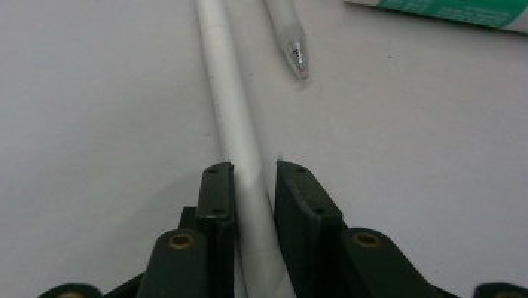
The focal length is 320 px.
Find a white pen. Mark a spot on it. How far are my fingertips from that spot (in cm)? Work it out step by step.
Where the fingertips would meet: pixel (256, 185), depth ≈ 11.2 cm
White pen: pixel (289, 30), depth ≈ 13.6 cm
Forward = object depth - fingertip depth = 13.6 - 11.2 = 2.4 cm
Right of the fingertips ≈ 1.6 cm
Down from the fingertips ≈ -6.4 cm
Total distance = sqrt(forward^2 + right^2 + down^2) = sqrt(2.4^2 + 1.6^2 + (-6.4)^2) = 7.0 cm
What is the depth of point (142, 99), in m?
0.129
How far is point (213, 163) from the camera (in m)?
0.118
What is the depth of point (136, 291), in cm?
6.6
